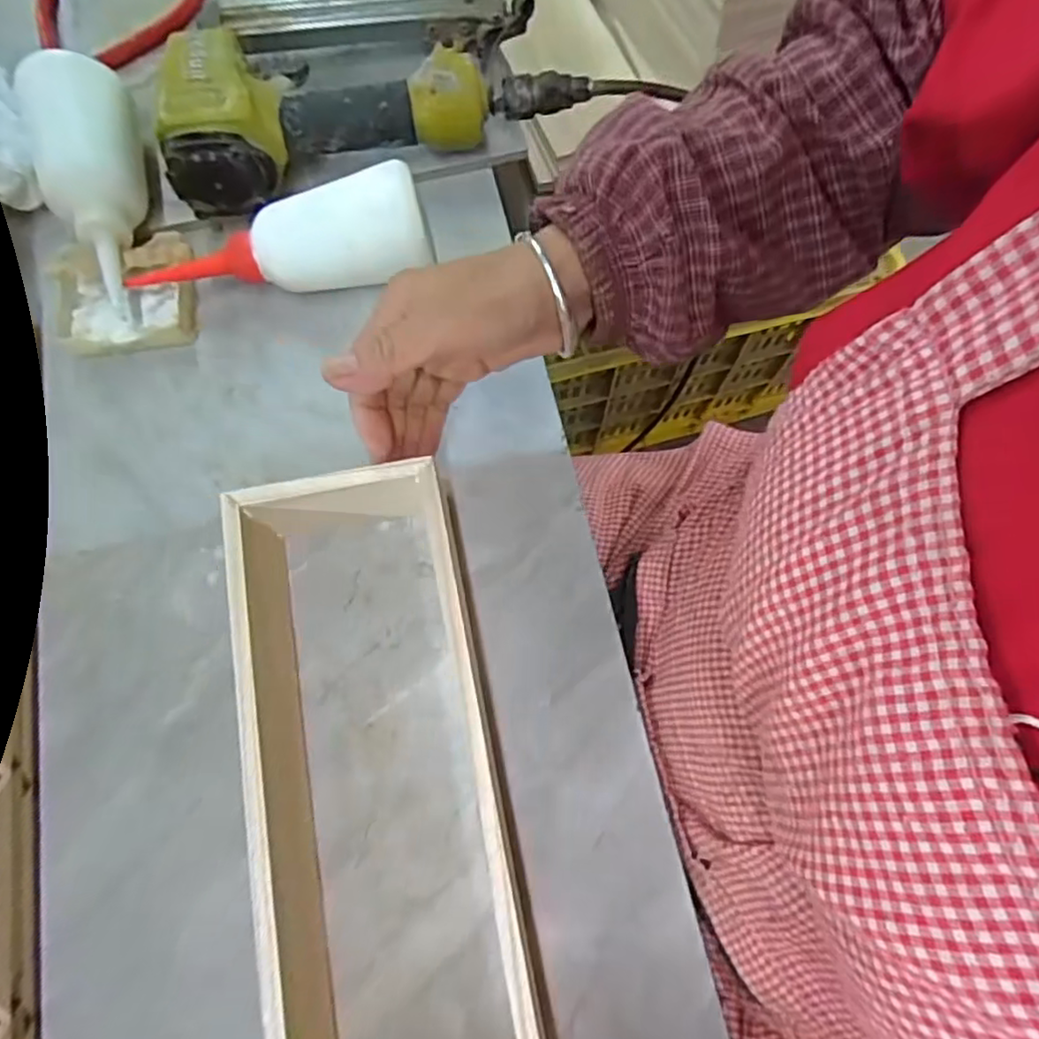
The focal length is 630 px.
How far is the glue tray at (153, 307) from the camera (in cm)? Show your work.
Edges: (55, 293), (197, 293)
Actual size ≈ 8.8 cm
Apparent size = 197 - 55 = 142 px
Depth = focal length × actual size / apparent size = 630 × 8.8 / 142 = 39.0 cm
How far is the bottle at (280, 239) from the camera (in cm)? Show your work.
Edges: (129, 288), (414, 183)
Actual size ≈ 18.2 cm
Apparent size = √((414 - 129)² + (288 - 183)²) = 304 px
Depth = focal length × actual size / apparent size = 630 × 18.2 / 304 = 37.7 cm
